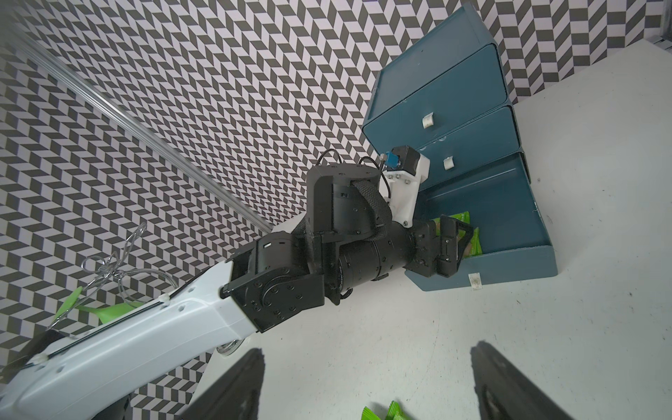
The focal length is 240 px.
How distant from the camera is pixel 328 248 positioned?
0.23 meters

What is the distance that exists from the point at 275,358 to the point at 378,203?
0.42 m

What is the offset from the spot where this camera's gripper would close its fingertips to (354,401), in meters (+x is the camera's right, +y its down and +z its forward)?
(0.005, 0.197, 0.247)

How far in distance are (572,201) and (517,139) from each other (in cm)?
10.5

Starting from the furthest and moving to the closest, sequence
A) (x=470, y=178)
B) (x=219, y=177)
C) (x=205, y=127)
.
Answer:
(x=219, y=177)
(x=205, y=127)
(x=470, y=178)

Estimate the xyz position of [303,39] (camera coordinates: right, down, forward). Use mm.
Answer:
(-94, -358, 504)

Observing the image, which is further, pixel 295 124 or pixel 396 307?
pixel 295 124

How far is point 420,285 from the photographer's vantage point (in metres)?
0.37

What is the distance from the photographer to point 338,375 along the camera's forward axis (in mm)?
378

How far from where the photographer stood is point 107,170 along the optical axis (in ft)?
2.17

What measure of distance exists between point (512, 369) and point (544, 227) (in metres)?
0.31

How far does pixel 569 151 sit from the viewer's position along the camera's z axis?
361mm

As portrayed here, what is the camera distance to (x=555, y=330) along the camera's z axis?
10.13 inches

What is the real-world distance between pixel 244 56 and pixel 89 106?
0.50 m

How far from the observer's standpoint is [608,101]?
371 mm

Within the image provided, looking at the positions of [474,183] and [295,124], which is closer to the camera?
[474,183]

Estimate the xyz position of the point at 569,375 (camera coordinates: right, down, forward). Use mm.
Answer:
(220, 146, 232)

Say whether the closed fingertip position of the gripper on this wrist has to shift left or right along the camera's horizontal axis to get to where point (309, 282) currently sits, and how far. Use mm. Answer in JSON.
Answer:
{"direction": "left", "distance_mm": 39}

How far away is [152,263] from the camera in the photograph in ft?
2.32

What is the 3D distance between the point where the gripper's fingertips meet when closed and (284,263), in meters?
0.13

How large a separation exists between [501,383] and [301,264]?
0.17m

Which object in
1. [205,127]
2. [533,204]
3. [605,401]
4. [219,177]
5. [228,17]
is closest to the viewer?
[605,401]

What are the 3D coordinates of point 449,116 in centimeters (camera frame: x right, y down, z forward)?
(13.8, -12.9, 31.9)

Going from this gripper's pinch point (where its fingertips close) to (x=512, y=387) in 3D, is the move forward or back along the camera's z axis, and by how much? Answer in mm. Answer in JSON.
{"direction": "back", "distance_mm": 28}

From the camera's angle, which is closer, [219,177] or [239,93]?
[239,93]

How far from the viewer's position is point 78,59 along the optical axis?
62.0cm

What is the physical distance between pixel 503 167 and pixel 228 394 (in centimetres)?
45.7
